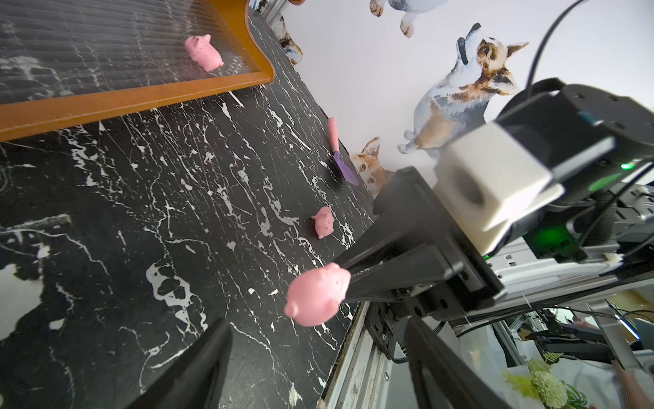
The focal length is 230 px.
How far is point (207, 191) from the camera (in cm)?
26.1
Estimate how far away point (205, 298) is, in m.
0.208
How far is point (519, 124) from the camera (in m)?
0.078
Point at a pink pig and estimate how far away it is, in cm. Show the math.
Pixel: (318, 288)
Endpoints: (292, 281), (339, 304)
Apparent span = √((339 - 292)² + (304 - 281)²) = 52 px
Real span ≈ 2.7 cm
Distance = focal length · real span / apparent span = 230 · 2.7 / 52 = 11.9 cm
